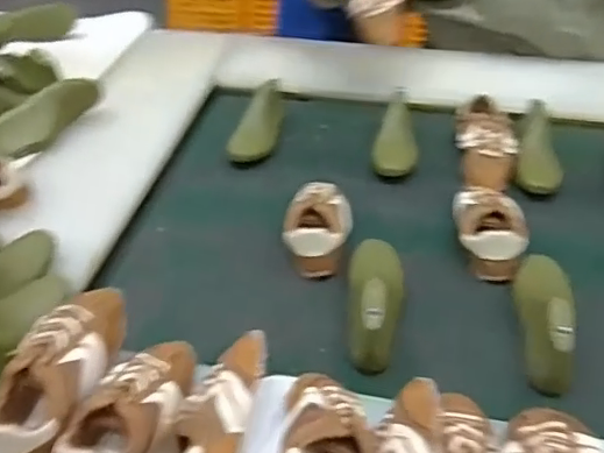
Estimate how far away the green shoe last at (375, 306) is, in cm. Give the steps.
Endpoints: (376, 238), (373, 374)
Physical span ≈ 19.9 cm
Span in the image = sqrt((376 - 373)^2 + (374 - 238)^2) = 136 px
Focal length ≈ 650 px
Distance from the camera = focal length * physical span / span in the image = 650 * 19.9 / 136 = 95.1 cm
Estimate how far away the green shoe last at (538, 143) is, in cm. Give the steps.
Endpoints: (542, 101), (536, 196)
Physical span ≈ 18.1 cm
Span in the image = sqrt((542 - 536)^2 + (196 - 101)^2) = 95 px
Distance from the camera = focal length * physical span / span in the image = 650 * 18.1 / 95 = 123.8 cm
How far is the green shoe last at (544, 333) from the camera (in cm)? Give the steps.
Endpoints: (536, 253), (559, 395)
Physical span ≈ 20.1 cm
Span in the image = sqrt((559 - 536)^2 + (395 - 253)^2) = 144 px
Distance from the camera = focal length * physical span / span in the image = 650 * 20.1 / 144 = 90.7 cm
